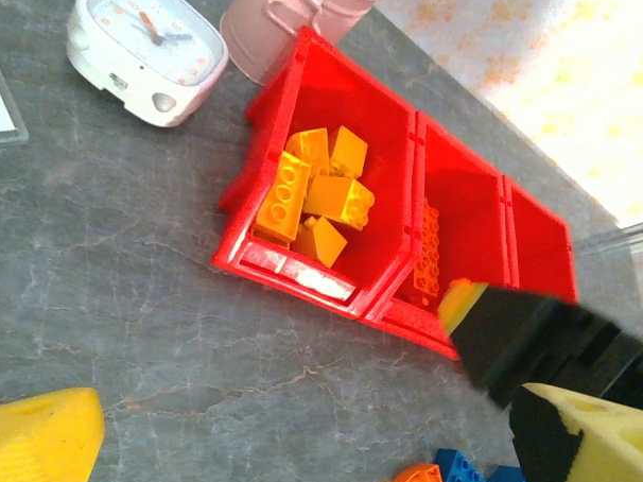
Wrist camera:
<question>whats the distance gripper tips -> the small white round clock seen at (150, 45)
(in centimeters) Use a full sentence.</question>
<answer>From the end effector fingertips to the small white round clock seen at (150, 45) it is 27.1 centimeters.</answer>
